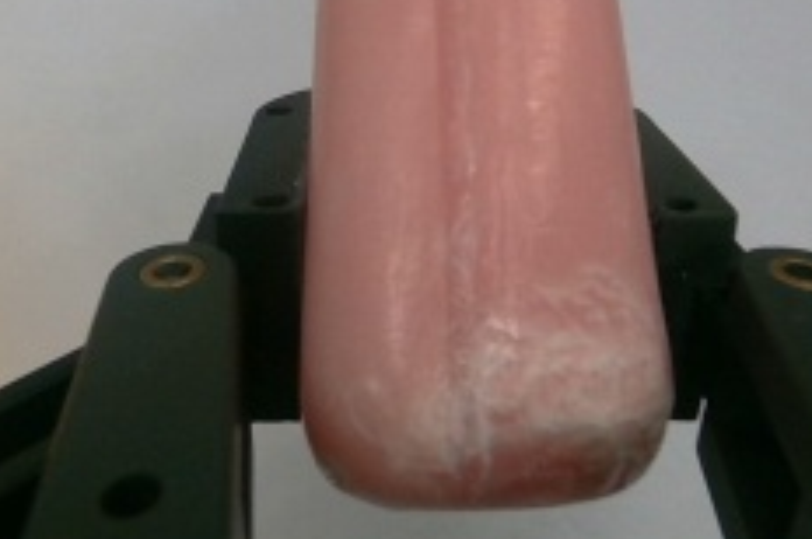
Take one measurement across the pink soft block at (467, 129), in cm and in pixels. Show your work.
True span: about 3.5 cm
Edge pixels: (313, 129), (631, 129)
Span in pixels = 631 - 313 = 318 px
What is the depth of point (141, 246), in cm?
19.0
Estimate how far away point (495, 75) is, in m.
0.08
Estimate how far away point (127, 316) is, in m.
0.07
